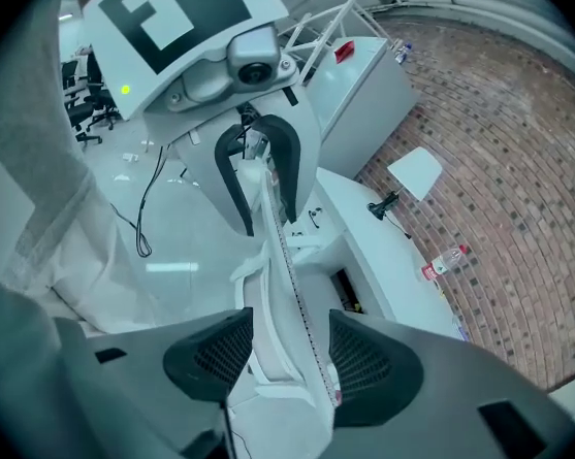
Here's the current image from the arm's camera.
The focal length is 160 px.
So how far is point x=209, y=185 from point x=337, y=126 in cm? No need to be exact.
98

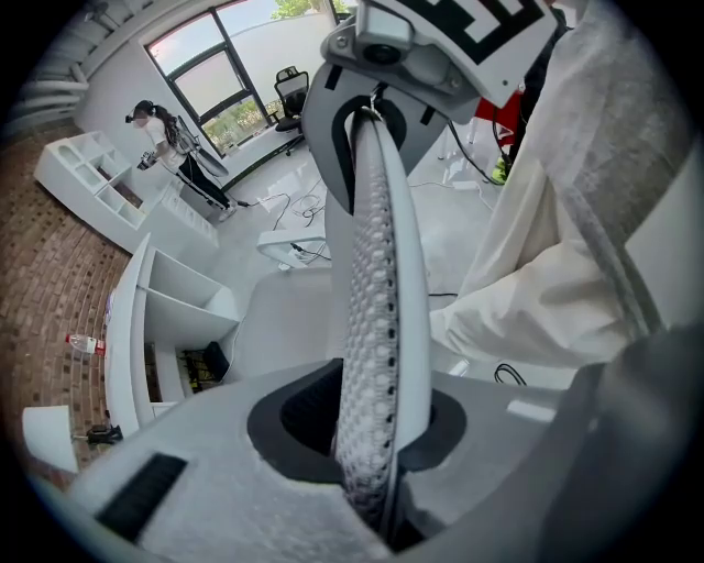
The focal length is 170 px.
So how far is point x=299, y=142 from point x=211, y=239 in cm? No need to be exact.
192

